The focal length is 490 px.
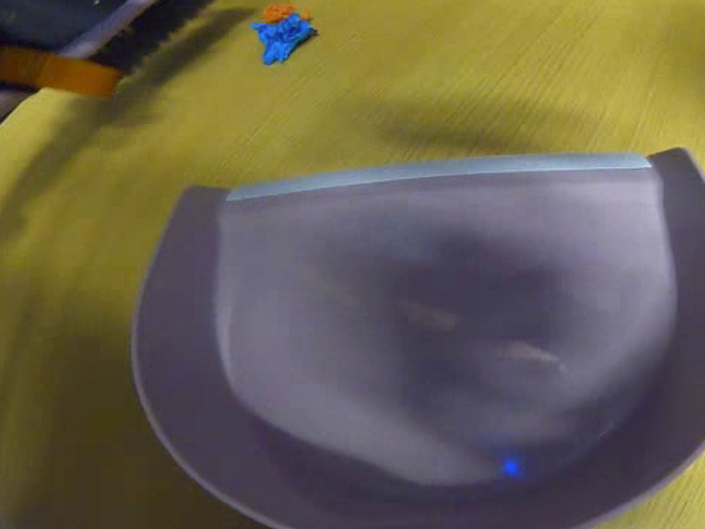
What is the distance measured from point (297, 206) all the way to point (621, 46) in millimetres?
239

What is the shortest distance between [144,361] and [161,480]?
0.103 meters

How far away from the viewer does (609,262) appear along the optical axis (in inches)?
5.70

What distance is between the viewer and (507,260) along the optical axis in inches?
6.14

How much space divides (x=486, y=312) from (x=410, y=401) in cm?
4.2

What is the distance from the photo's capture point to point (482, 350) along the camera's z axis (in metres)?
0.145

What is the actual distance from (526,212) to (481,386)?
7.3cm

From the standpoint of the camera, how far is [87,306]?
0.257 metres

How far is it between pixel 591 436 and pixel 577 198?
0.315 ft

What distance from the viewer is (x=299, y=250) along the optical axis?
0.175 meters

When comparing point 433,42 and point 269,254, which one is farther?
point 433,42

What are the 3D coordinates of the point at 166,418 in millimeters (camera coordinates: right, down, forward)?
(-55, 47, 120)

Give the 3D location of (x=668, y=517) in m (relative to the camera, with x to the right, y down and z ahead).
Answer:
(0.113, 0.104, 0.120)

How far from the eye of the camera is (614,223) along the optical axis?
15.0 cm

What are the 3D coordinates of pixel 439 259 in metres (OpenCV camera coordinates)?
(0.030, -0.002, 0.163)

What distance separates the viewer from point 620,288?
14.0 cm

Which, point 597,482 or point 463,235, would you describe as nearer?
point 597,482

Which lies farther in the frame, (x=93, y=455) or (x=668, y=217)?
(x=93, y=455)

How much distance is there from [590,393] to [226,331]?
0.418ft

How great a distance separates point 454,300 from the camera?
0.156 m

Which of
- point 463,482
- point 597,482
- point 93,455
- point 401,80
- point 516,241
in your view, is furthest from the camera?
point 401,80

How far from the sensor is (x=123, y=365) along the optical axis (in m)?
0.227

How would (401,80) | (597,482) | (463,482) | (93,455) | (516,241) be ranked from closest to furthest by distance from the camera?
1. (597,482)
2. (463,482)
3. (516,241)
4. (93,455)
5. (401,80)
